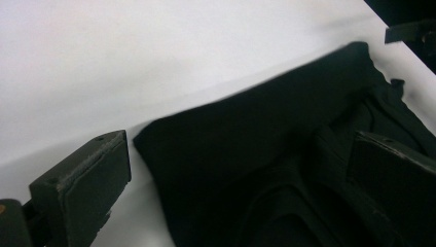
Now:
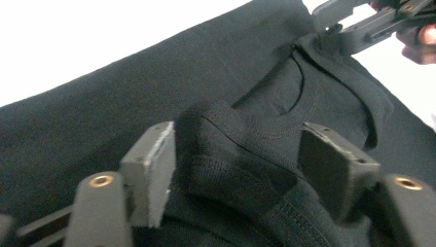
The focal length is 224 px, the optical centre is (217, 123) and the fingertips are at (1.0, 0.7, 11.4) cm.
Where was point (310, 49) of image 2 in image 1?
[379, 99]
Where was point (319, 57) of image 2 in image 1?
[386, 106]
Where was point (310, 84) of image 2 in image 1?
[376, 126]
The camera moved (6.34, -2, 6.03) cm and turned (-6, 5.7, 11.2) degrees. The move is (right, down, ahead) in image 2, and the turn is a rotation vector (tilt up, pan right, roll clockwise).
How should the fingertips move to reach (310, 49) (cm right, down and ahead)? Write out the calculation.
Match in image 1: (379, 99)
Lens distortion: small
Corrected for the turn = (379, 99) rotated by (6, -5.7, -11.2) degrees = (341, 49)
Disparity in x = 341 − 310 = 31 px
Pixels from centre = 341 − 217 = 124 px
Depth = (focal length × move right − pixels from centre × move ahead) ÷ disparity = (224 × 6.34 − 124 × 6.03) ÷ 31 = (1420.16 − 747.72) ÷ 31 = 672.44 ÷ 31 = 21.7 cm
Right of the camera = (x − centre x) × depth ÷ focal length = (310 − 217) × 21.7 ÷ 224 = 9.0 cm
Down from the camera = (y − centre y) × depth ÷ focal length = (49 − 123) × 21.7 ÷ 224 = -7.2 cm
From the fingertips = (right, down, depth) − fingertips = (9.0, -7.2, 21.7) − (1.0, 0.7, 11.4) = (8.0, -7.9, 10.3) cm
Would closing now pinch that exact spot? no
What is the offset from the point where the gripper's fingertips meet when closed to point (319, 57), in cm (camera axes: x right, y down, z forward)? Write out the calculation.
Match in image 1: (386, 106)
Lens distortion: small
Corrected for the turn = (386, 106) rotated by (6, -5.7, -11.2) degrees = (348, 55)
Disparity in x = 348 − 319 = 29 px
Pixels from centre = 348 − 217 = 131 px
Depth = (focal length × move right − pixels from centre × move ahead) ÷ disparity = (224 × 6.34 − 131 × 6.03) ÷ 29 = (1420.16 − 789.93) ÷ 29 = 630.23 ÷ 29 = 21.7 cm
Right of the camera = (x − centre x) × depth ÷ focal length = (319 − 217) × 21.7 ÷ 224 = 9.9 cm
Down from the camera = (y − centre y) × depth ÷ focal length = (57 − 123) × 21.7 ÷ 224 = -6.4 cm
From the fingertips = (right, down, depth) − fingertips = (9.9, -6.4, 21.7) − (1.0, 0.7, 11.4) = (8.9, -7.1, 10.3) cm
Would closing now pinch that exact spot? no
